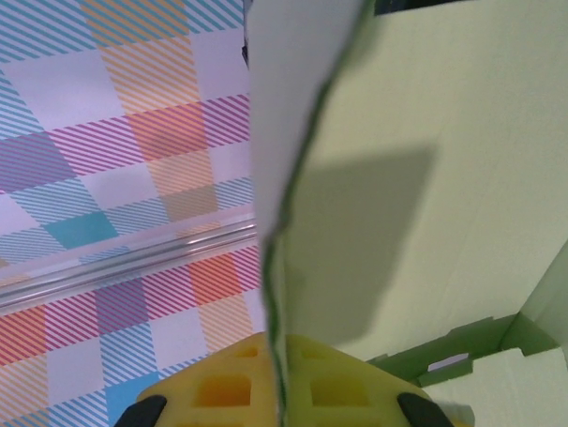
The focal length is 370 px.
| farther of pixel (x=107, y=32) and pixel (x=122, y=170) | Pixel (x=122, y=170). |
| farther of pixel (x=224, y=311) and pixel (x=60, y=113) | Pixel (x=224, y=311). |
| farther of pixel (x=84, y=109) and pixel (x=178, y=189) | Pixel (x=178, y=189). |
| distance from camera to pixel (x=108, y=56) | 35.5 centimeters. |
